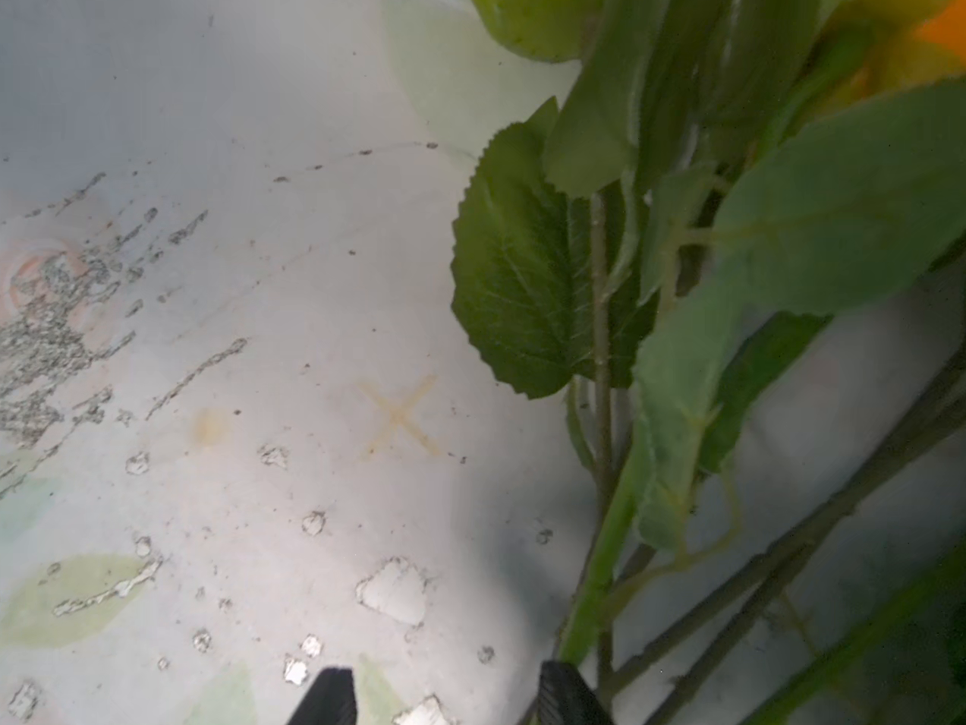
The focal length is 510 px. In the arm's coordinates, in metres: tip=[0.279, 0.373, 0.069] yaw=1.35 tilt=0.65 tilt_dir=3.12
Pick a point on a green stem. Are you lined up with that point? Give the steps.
Green stem: pixel (767, 720)
Spot straight below the gripper: (463, 619)
Gap right in the image ~ 0.078 m
Gap up in the image ~ -0.020 m
Image right, in the arm's axes = (cos(yaw), sin(yaw)) = (cos(1.35), sin(1.35)) = (0.219, 0.976)
Image up, in the arm's axes = (-sin(yaw), cos(yaw)) = (-0.976, 0.219)
Move = gap right * image right + gap up * image up = 0.078 * (0.219, 0.976) + (-0.020) * (-0.976, 0.219) = (0.037, 0.072) m
Target = tip + move = (0.279, 0.373) + (0.037, 0.072) = (0.316, 0.445) m
Distance to move = sqrt(0.037**2 + 0.072**2) = 0.081 m
Lined up (within 0.02 m)? 0.081 >= 0.02, so no
